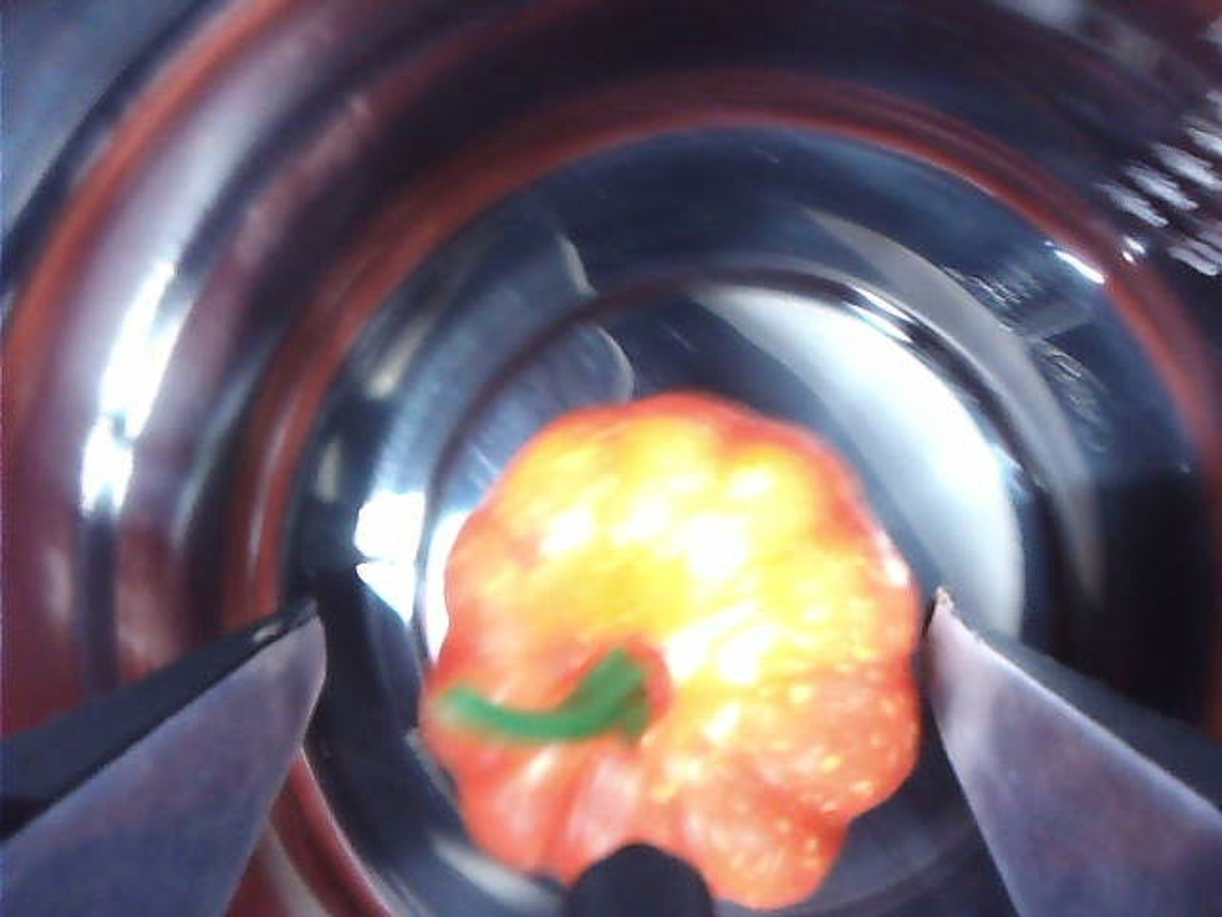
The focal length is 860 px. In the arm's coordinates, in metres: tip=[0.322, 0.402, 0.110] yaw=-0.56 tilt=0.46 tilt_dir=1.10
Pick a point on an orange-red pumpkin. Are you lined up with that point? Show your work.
Orange-red pumpkin: at (678, 631)
Going straight down, the gripper lands at: (625, 622)
Gap right in the image ≈ 0.007 m
Gap up in the image ≈ 0.002 m
Image right, in the arm's axes = (cos(yaw), sin(yaw)) = (cos(-0.56), sin(-0.56)) = (0.847, -0.531)
Image up, in the arm's axes = (-sin(yaw), cos(yaw)) = (0.531, 0.847)
Move = gap right · image right + gap up · image up = 0.007 · (0.847, -0.531) + 0.002 · (0.531, 0.847) = (0.007, -0.002) m
Target = tip + move = (0.322, 0.402) + (0.007, -0.002) = (0.329, 0.400) m
Length of the move = √(0.007² + (-0.002)²) = 0.007 m
Lined up (within 0.02 m)? 0.007 < 0.02, so yes
